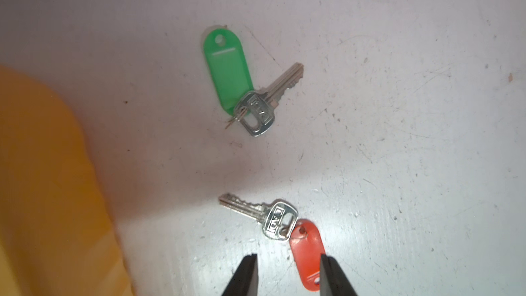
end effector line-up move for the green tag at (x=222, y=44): 0.037m left, then 0.077m up
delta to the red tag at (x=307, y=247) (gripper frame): 0.014m right, then 0.042m down, then 0.045m forward
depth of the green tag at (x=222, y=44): 0.130m
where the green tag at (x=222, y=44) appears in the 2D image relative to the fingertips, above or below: above
